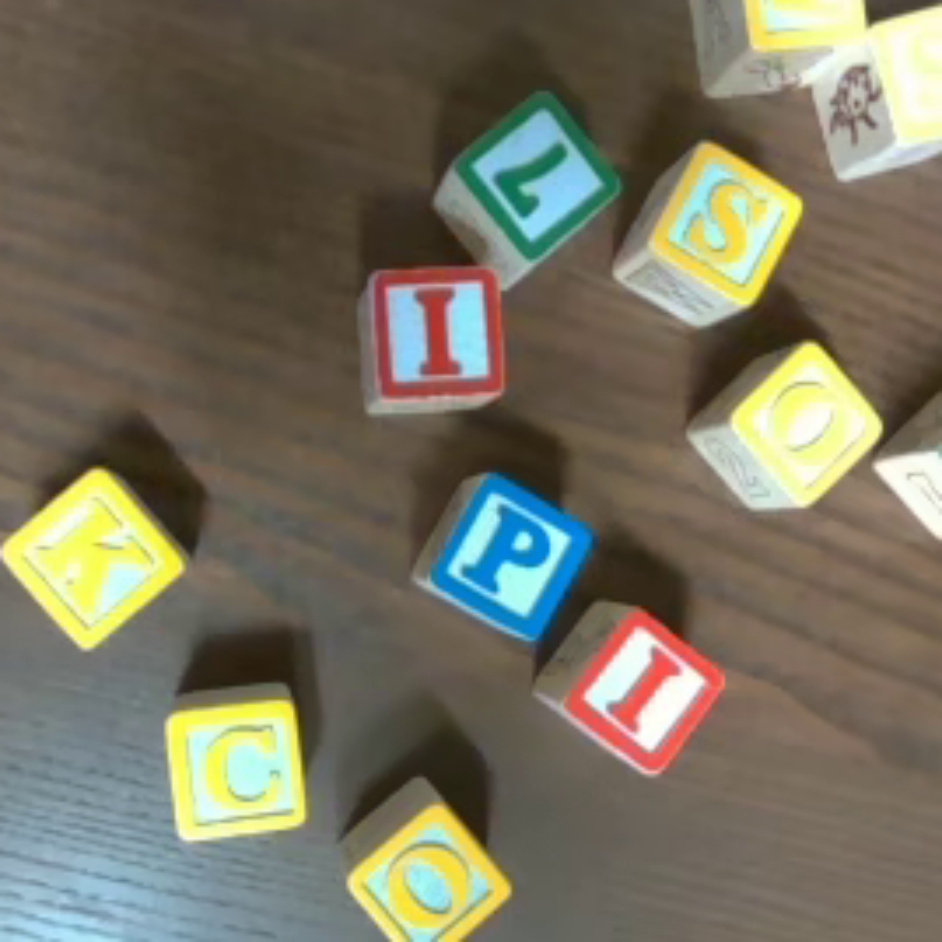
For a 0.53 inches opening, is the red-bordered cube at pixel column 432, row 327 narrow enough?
No

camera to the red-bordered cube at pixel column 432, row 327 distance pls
10.3 inches

